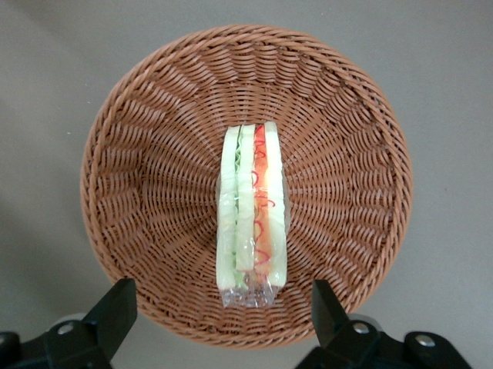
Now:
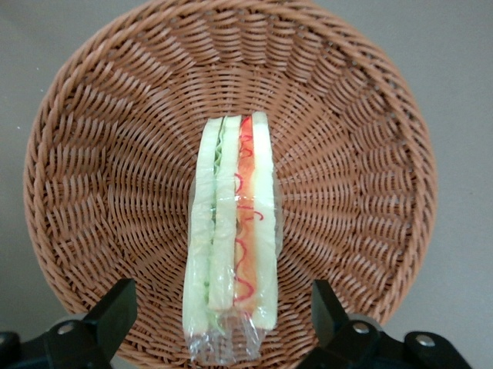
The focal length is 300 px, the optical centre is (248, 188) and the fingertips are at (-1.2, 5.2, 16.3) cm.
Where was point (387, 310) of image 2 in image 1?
[373, 282]
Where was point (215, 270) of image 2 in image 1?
[240, 242]
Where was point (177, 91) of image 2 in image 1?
[202, 104]
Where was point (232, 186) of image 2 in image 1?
[250, 180]
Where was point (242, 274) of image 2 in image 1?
[260, 246]
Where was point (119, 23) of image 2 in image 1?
[161, 52]
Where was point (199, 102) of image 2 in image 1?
[220, 113]
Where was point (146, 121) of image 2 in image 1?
[176, 128]
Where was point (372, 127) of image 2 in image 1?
[361, 134]
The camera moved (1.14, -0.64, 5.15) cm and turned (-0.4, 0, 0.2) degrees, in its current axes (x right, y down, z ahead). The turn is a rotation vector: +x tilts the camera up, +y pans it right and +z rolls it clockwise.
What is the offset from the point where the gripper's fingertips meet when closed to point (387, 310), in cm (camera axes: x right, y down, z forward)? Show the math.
Match in image 1: (373, 282)
Lens distortion: small
With the camera's turn undone = (373, 282) rotated by (0.4, 0, -0.2) degrees = (373, 279)
Shift in y = 279 - 310 = -31 px
Pixels from centre = 279 - 188 = 91 px
Depth = (focal length × move down - pixels from centre × move ahead) / shift = (300 × (-0.64) - 91 × 5.15) / (-31) = (-192 - 468.65) / (-31) = -660.65 / (-31) = 21.3 cm
Right of the camera = (x - centre x) × depth / focal length = (387 - 248) × 21.3 / 300 = 9.9 cm
Down from the camera = (y - centre y) × depth / focal length = (310 - 188) × 21.3 / 300 = 8.7 cm
Offset = (right, down, depth) - fingertips = (9.9, 8.7, 21.3) - (-1.2, 5.2, 16.3) = (11.1, 3.5, 5.0) cm
If I closed now, would that point be between the fingertips? no
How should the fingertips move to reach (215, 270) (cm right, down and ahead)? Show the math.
Match in image 1: (240, 242)
Lens distortion: small
With the camera's turn undone = (240, 242) rotated by (0.4, 0, -0.2) degrees = (240, 240)
Shift in y = 240 - 270 = -30 px
Pixels from centre = 240 - 188 = 52 px
Depth = (focal length × move down - pixels from centre × move ahead) / shift = (300 × (-0.64) - 52 × 5.15) / (-30) = (-192 - 267.8) / (-30) = -459.8 / (-30) = 15.3 cm
Right of the camera = (x - centre x) × depth / focal length = (215 - 248) × 15.3 / 300 = -1.7 cm
Down from the camera = (y - centre y) × depth / focal length = (270 - 188) × 15.3 / 300 = 4.2 cm
Offset = (right, down, depth) - fingertips = (-1.7, 4.2, 15.3) - (-1.2, 5.2, 16.3) = (-0.5, -1.0, -1.0) cm
If I closed now, would that point be between the fingertips? maybe
